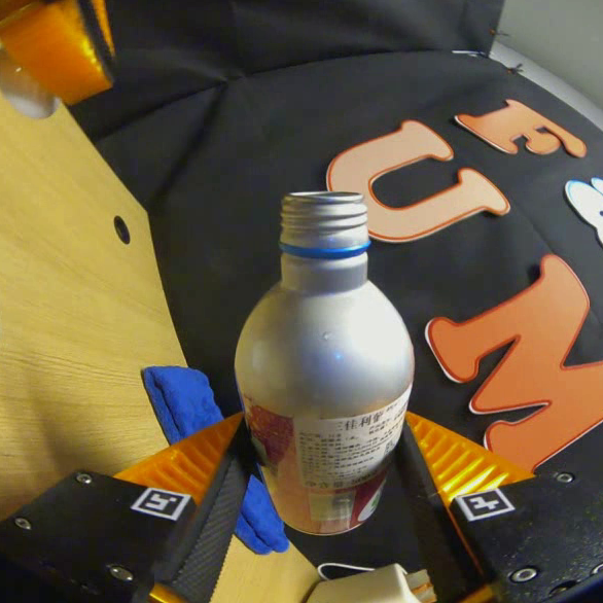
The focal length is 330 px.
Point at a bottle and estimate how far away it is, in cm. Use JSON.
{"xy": [325, 354], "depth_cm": 8.8}
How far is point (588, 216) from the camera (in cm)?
58.4
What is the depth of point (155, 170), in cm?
78.7
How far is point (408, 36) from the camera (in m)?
0.925
